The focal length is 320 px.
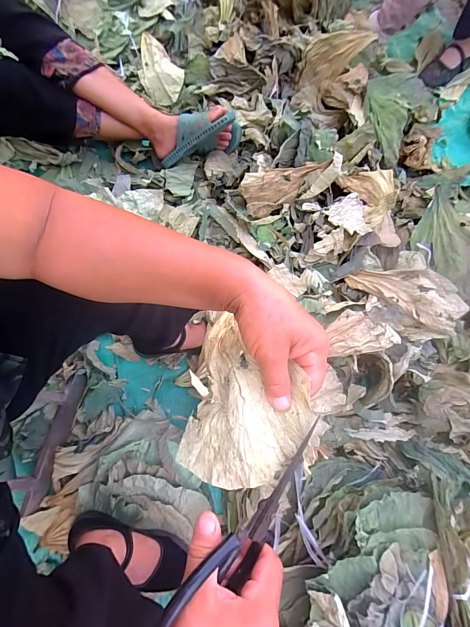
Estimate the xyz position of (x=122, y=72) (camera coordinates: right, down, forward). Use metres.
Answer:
(-0.348, -0.743, 0.979)

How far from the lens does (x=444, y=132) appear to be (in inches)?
39.75

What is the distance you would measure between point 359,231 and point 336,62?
0.447m

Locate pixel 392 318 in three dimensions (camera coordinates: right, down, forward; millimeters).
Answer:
(309, 9, 621)

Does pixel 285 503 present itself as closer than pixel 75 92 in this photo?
Yes

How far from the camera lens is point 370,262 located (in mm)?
717

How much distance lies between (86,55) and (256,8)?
54.0 centimetres

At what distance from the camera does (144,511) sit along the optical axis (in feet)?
1.970

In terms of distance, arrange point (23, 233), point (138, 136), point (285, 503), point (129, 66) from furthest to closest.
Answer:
1. point (129, 66)
2. point (138, 136)
3. point (285, 503)
4. point (23, 233)

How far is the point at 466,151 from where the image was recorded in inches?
39.34

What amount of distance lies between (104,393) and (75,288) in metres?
0.442

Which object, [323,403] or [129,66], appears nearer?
[323,403]

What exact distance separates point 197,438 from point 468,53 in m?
1.472

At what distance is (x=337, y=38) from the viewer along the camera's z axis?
2.526 ft

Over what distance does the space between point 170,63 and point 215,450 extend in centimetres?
108.8

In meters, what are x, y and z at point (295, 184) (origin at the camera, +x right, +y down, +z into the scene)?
(0.142, -0.303, 0.743)

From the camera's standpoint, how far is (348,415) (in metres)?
0.678

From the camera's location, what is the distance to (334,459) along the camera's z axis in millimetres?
576

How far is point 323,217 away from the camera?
2.387 ft

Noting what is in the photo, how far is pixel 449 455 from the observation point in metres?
0.626

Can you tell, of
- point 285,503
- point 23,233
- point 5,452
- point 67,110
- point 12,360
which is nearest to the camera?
point 23,233

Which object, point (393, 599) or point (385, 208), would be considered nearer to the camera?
point (393, 599)

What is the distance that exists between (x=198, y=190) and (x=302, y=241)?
31.2 cm
